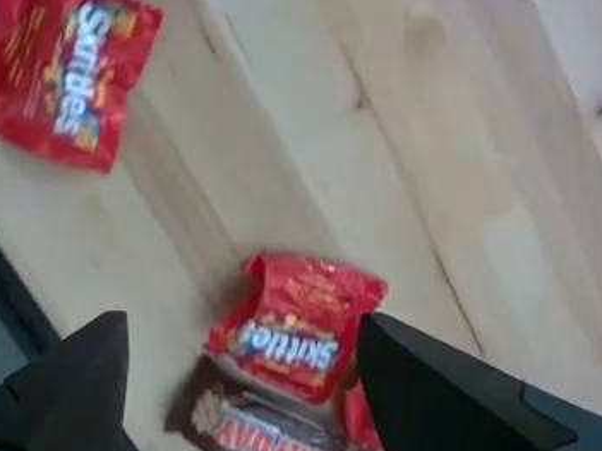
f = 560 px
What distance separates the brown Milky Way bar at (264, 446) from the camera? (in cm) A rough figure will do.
26 centimetres or so.
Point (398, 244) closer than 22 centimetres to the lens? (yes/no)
no
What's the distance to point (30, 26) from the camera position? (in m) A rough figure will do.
0.22 metres from the camera.
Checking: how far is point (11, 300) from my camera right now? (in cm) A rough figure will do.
25 centimetres from the camera.
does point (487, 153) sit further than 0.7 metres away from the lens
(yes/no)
no
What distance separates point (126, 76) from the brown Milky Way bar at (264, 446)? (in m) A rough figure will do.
About 0.18 metres apart.
